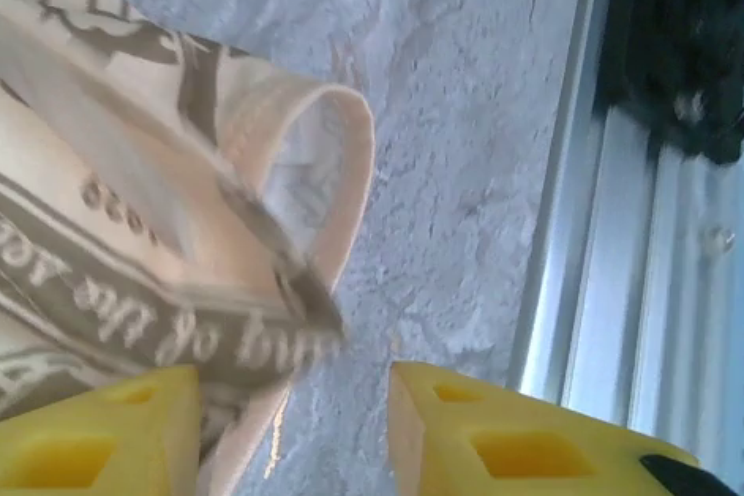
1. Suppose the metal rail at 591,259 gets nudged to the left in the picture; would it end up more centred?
yes
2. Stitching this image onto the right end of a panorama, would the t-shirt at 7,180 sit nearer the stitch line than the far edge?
yes
